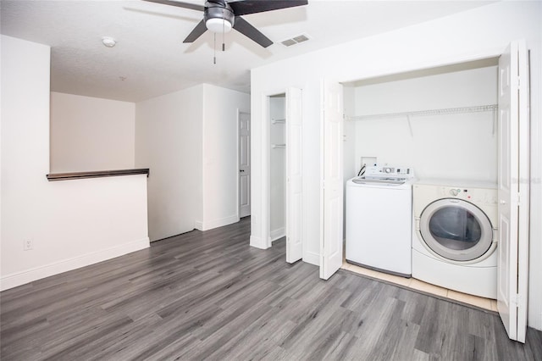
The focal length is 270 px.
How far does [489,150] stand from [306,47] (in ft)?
7.37

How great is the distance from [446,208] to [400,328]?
47.3 inches

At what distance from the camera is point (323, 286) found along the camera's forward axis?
269 centimetres

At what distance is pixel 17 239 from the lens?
280 cm

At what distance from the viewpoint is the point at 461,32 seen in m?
2.28

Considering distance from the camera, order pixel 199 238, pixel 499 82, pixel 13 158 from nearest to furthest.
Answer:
pixel 499 82 → pixel 13 158 → pixel 199 238

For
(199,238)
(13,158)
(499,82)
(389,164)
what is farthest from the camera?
(199,238)

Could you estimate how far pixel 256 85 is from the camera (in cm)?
377

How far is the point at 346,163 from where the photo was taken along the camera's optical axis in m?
3.71

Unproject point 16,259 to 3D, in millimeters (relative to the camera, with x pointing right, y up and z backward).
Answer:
(-2606, -811, -2789)

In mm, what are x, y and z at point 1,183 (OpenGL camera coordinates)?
(-2667, -29, -2693)

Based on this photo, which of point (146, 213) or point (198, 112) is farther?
point (198, 112)

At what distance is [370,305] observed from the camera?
2.36 metres

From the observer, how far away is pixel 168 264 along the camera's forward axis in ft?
10.7

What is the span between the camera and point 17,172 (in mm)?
2785

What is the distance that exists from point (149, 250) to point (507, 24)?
4.43 metres

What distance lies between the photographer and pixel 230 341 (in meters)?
1.93

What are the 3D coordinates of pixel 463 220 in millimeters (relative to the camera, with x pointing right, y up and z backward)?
(1766, -369, -2496)

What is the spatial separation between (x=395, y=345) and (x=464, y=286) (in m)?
1.09

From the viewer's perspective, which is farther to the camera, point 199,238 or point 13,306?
point 199,238

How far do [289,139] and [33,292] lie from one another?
303 cm

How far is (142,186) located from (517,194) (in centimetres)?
395
